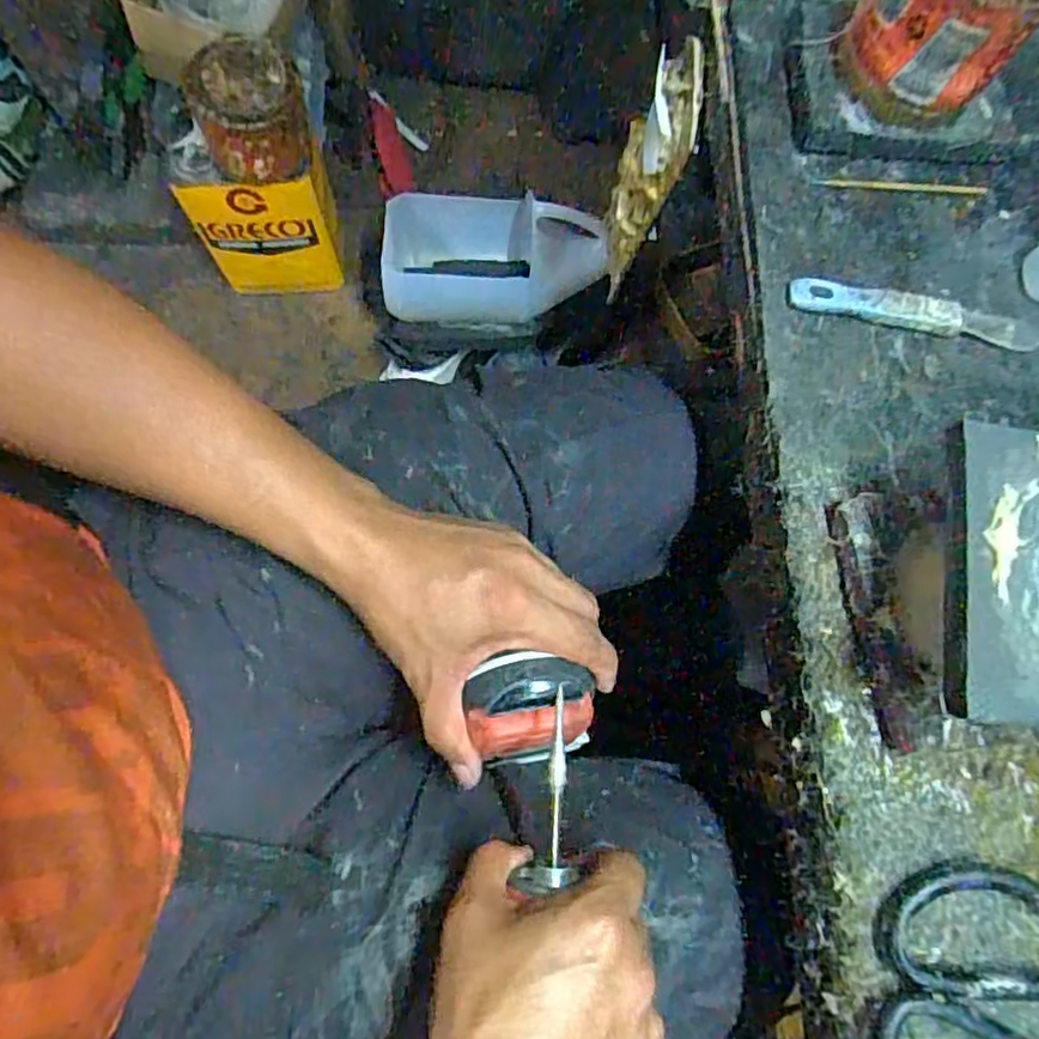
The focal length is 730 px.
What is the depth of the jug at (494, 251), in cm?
87.1
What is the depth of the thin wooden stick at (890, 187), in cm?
40.6
